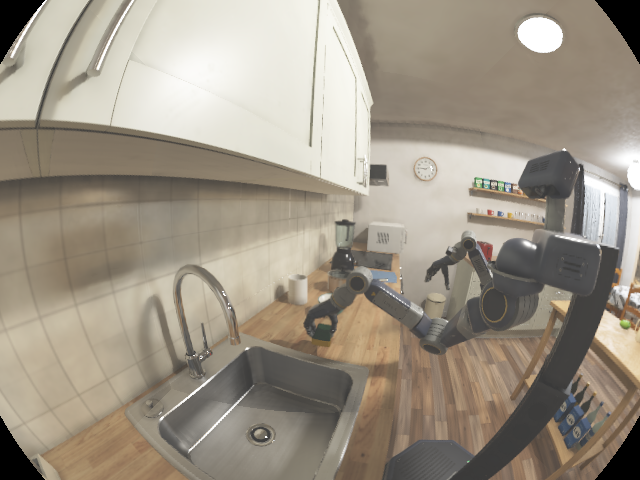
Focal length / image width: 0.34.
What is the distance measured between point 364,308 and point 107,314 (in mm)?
1007

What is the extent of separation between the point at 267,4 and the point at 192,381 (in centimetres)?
92.8

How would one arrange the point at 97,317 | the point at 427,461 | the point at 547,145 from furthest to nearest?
the point at 547,145 → the point at 427,461 → the point at 97,317

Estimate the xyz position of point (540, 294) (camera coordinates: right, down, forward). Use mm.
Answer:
(2538, 627, 1561)

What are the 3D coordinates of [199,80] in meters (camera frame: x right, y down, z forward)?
(-0.146, -0.194, 0.189)

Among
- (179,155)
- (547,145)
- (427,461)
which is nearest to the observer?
(179,155)

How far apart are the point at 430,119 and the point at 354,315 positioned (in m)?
2.406

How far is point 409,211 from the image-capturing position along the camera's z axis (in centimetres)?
254.6

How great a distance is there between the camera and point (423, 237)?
253.1 centimetres

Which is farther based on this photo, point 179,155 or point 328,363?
point 328,363

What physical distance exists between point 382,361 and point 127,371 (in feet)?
2.481

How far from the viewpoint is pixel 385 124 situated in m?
2.464

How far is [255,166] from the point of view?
0.398m

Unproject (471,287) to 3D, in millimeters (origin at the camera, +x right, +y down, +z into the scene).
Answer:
(1583, 496, 1884)

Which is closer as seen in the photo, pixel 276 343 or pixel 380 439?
pixel 380 439

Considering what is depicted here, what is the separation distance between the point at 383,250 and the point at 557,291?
236.2cm

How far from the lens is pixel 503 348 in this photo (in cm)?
164.5

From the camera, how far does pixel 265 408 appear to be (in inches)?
22.53

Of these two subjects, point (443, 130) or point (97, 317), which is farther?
point (443, 130)

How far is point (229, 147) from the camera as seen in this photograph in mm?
259

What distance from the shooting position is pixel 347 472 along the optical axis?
0.838ft

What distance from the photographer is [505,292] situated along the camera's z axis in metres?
0.264

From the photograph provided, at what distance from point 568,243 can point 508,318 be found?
6.30 inches
